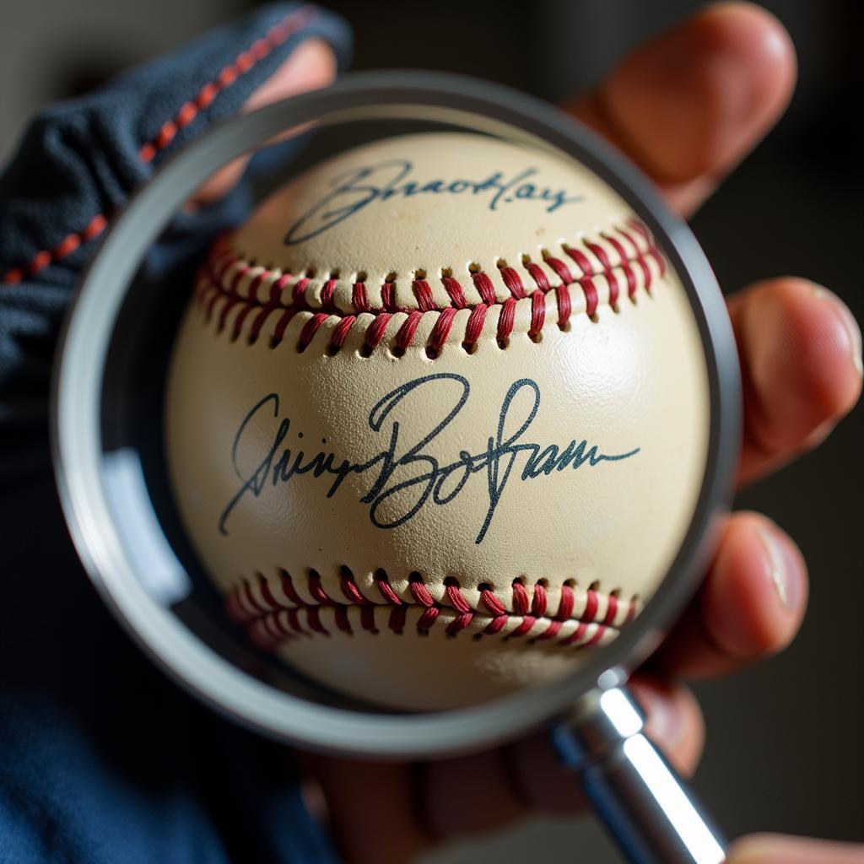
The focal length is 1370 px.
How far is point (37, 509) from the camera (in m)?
0.20
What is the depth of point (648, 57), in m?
0.22
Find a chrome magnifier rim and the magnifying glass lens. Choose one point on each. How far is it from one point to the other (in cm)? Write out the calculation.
Chrome magnifier rim: at (88, 429), depth ≈ 17.2 cm
Magnifying glass lens: at (437, 420), depth ≈ 16.0 cm
Offset across the image ≈ 4.4 cm
Depth offset = 17.2 - 16.0 = 1.2 cm
Distance = √(offset across the image² + depth offset²) = √(4.4² + 1.2²) = 4.6 cm
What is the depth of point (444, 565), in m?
0.16
